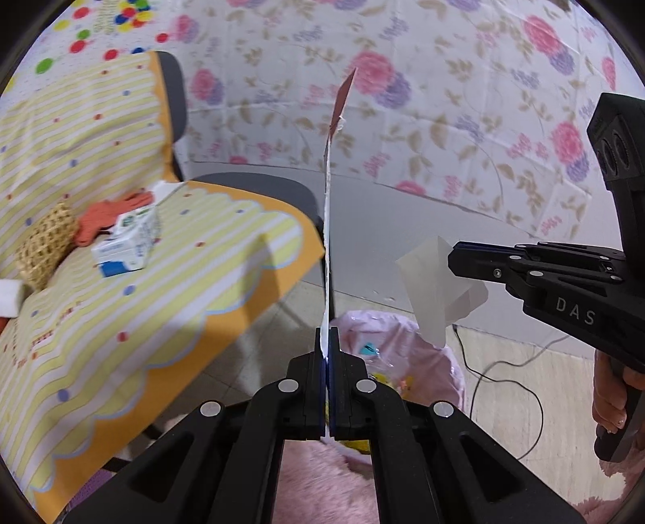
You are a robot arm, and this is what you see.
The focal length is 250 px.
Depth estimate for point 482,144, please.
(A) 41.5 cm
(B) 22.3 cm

A

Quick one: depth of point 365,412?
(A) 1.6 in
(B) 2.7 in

B

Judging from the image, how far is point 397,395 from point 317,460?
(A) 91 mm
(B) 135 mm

B

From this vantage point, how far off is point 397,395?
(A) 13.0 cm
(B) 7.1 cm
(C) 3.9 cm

B

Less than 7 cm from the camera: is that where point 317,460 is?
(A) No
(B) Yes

A

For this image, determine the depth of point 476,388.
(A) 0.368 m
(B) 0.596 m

B

